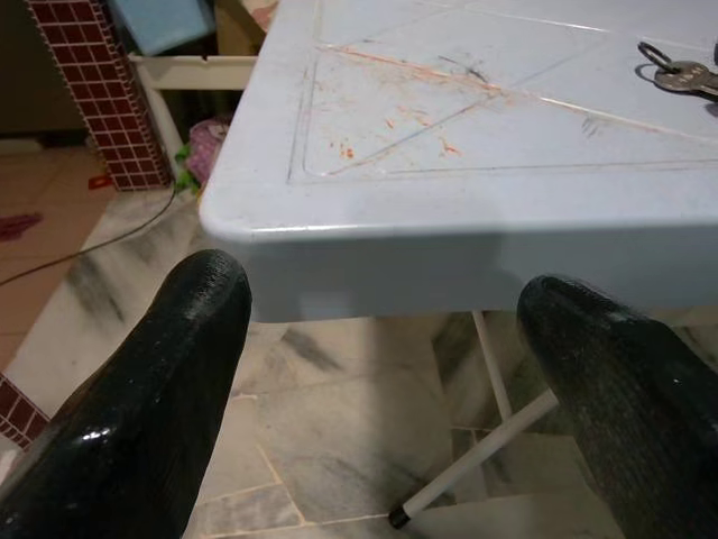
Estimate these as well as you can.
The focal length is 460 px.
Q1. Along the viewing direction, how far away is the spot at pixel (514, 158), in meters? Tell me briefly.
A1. About 0.178 m.

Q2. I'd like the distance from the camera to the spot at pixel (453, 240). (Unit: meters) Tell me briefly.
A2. It's 0.153 m away.

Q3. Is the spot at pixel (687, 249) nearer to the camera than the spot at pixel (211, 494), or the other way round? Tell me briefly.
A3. That's the spot at pixel (687, 249).

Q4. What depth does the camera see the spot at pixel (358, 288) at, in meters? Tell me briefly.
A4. Roughly 0.165 m from the viewpoint.

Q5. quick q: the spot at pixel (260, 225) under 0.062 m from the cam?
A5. Nope

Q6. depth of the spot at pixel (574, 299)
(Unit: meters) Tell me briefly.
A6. It's roughly 0.086 m from the lens.

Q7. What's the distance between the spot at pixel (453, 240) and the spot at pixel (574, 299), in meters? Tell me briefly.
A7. I get 0.069 m.

